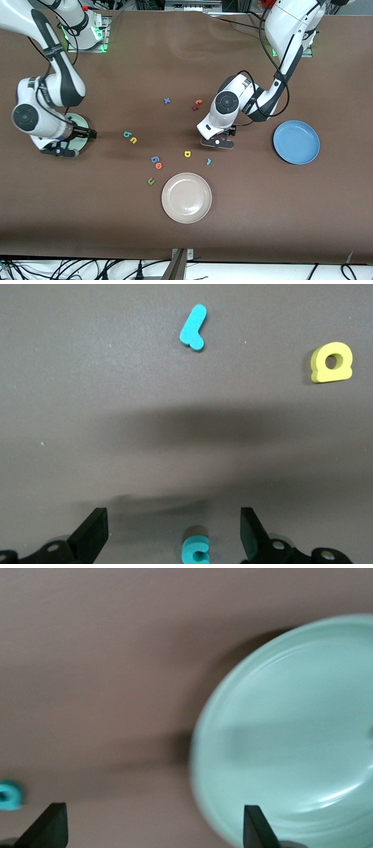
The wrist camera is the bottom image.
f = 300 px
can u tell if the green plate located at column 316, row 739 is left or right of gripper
Right
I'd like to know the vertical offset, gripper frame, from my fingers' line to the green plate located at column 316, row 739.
Up 21mm
